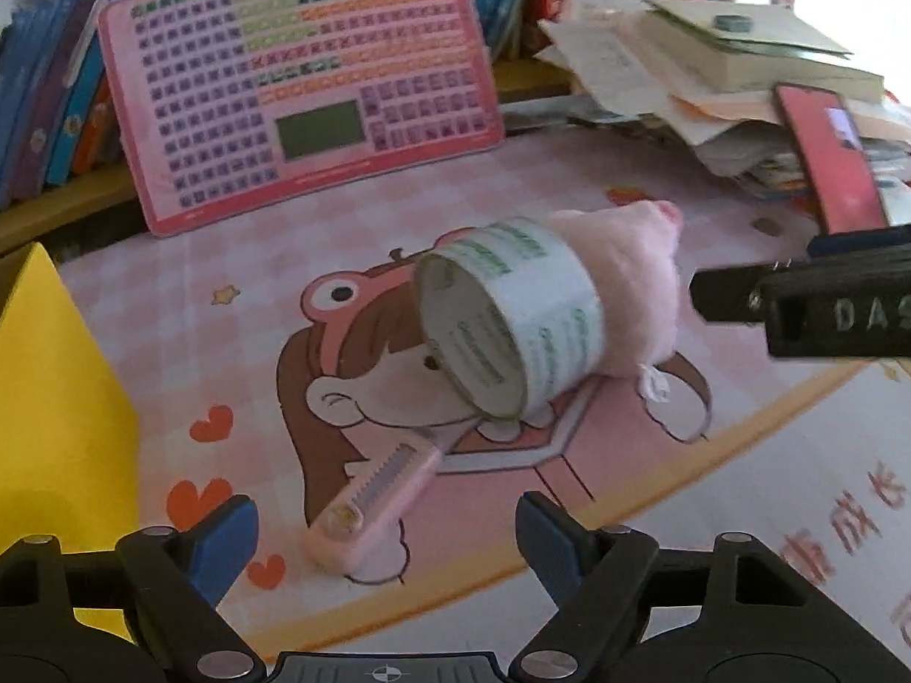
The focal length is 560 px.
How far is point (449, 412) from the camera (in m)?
0.26
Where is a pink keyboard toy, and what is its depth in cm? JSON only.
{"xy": [270, 77], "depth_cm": 39.2}
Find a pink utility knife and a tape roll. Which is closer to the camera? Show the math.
Pink utility knife: at (377, 498), depth: about 21.8 cm
Tape roll: at (512, 321), depth: about 19.7 cm
Compare the depths: 19.7 < 21.8
Closer to the camera: tape roll
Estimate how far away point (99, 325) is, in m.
0.35
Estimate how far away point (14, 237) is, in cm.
41.7
